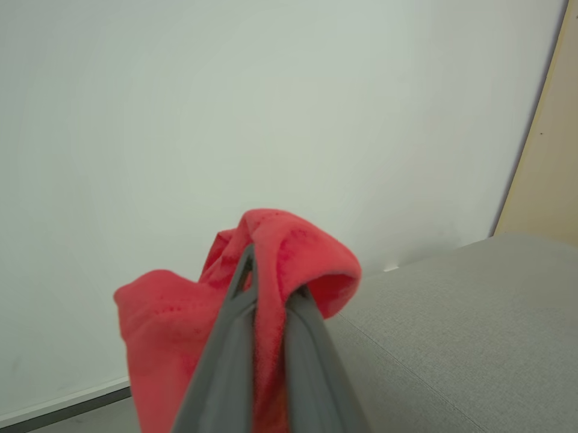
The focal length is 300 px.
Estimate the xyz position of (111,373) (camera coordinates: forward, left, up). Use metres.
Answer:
(0.676, 0.451, -0.401)

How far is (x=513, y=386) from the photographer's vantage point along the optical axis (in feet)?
1.55

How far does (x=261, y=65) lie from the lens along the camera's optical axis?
675 mm

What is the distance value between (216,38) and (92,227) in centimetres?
46.9

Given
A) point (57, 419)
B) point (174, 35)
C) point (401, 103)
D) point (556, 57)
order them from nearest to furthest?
point (174, 35) → point (57, 419) → point (401, 103) → point (556, 57)

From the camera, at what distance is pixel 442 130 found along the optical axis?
3.748ft

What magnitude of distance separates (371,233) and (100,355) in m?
0.93

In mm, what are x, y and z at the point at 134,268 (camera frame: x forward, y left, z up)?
(637, 355, -120)

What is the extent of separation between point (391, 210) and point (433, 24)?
1.969 ft

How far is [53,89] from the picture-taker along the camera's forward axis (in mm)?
468

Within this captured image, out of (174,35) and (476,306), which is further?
(476,306)

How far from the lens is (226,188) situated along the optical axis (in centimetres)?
71.3

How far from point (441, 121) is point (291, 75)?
680mm

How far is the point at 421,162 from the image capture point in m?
1.13

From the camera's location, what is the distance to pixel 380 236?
113.9 centimetres

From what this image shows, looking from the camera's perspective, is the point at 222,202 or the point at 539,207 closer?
the point at 222,202

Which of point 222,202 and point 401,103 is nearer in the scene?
point 222,202

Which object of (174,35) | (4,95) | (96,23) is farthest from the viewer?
(174,35)

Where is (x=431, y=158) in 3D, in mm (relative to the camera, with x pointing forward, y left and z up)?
(1162, -534, 218)

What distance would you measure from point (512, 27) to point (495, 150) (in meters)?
0.49

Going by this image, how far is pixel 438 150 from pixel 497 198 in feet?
2.28

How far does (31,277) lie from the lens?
0.52 m

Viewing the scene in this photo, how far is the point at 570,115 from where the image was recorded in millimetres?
1281
